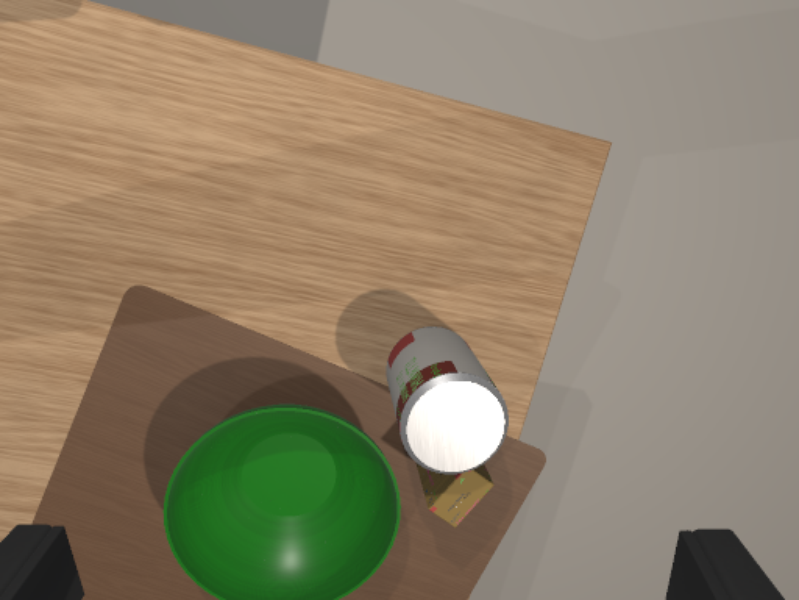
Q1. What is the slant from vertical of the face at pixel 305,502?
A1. 90 degrees

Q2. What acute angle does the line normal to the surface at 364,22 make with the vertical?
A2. 0 degrees

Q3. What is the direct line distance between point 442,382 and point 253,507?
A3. 22.8 cm

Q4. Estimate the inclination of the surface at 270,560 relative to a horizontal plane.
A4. 45 degrees

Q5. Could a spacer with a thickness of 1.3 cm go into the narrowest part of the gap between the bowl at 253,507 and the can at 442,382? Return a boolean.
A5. true

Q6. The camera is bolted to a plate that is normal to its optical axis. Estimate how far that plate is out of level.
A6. 16 degrees

